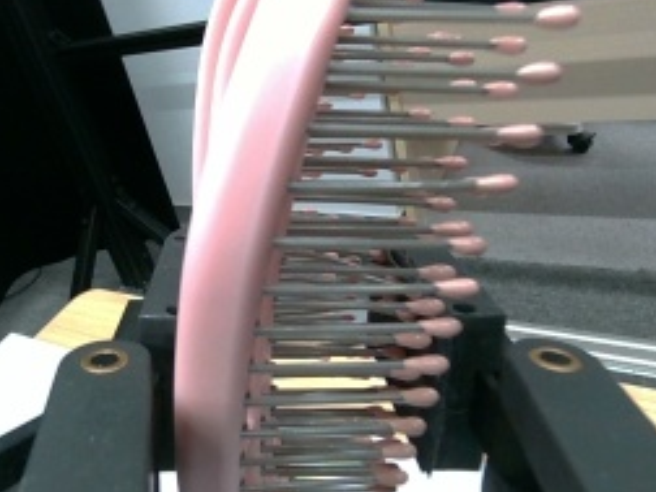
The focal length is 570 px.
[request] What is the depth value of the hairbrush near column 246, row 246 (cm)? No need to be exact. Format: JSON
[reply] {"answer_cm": 6}
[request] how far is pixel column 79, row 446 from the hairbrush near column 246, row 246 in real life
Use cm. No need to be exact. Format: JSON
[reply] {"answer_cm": 3}
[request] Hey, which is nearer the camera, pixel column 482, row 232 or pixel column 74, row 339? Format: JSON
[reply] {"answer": "pixel column 74, row 339"}
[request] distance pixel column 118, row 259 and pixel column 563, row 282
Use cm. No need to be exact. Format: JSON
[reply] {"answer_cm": 115}
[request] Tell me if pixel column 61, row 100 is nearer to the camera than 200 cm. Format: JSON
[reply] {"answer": true}
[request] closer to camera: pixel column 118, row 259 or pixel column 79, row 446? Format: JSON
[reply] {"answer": "pixel column 79, row 446"}
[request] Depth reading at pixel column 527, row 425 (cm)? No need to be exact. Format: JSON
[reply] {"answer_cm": 7}
